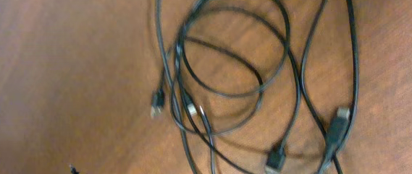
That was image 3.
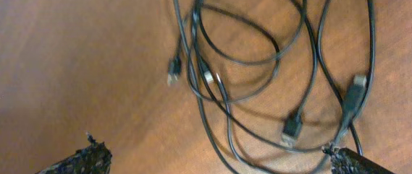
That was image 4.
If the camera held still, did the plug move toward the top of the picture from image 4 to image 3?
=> no
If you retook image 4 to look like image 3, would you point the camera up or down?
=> up
